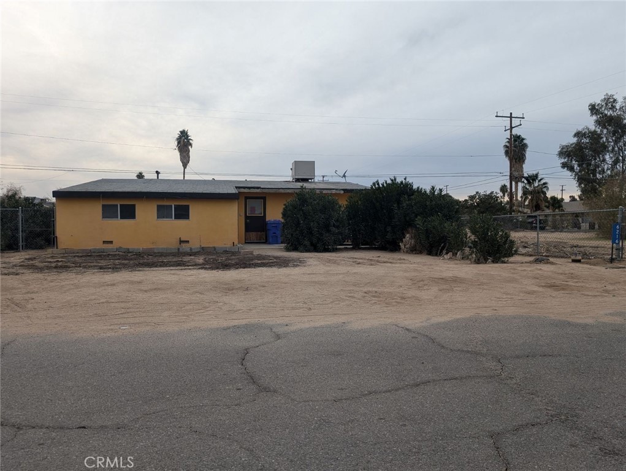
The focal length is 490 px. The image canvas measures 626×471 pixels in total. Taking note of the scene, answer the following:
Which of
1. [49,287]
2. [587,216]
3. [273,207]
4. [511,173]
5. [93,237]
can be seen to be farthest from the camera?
[511,173]

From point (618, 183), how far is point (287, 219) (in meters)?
19.3

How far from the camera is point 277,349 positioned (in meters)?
6.02

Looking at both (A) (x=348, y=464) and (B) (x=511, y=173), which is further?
(B) (x=511, y=173)

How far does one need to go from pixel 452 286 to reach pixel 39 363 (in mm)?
8488

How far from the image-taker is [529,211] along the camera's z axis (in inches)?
2057

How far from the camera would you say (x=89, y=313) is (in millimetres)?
8242

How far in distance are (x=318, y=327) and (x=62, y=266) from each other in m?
10.6

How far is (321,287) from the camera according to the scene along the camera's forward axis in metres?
10.8

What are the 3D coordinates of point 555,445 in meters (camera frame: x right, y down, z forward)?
(1.79, 1.55, 3.60)

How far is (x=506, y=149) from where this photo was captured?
55.2 m

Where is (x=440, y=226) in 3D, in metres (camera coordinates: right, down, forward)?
(4.79, -0.33, 18.28)

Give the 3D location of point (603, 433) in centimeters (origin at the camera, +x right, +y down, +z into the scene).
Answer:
(226, 154, 379)

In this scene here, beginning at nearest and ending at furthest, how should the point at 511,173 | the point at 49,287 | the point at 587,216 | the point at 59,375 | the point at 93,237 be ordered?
the point at 59,375, the point at 49,287, the point at 93,237, the point at 587,216, the point at 511,173

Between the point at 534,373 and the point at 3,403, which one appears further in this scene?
the point at 534,373

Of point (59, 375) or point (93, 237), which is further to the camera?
point (93, 237)

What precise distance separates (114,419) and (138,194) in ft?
59.6

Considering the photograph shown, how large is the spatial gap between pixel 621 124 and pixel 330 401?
51.5m

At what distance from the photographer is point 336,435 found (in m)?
3.73

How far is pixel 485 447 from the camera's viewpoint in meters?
3.56

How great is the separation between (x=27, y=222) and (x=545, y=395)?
22194mm

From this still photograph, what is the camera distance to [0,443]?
355 centimetres

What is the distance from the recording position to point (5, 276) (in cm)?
1214
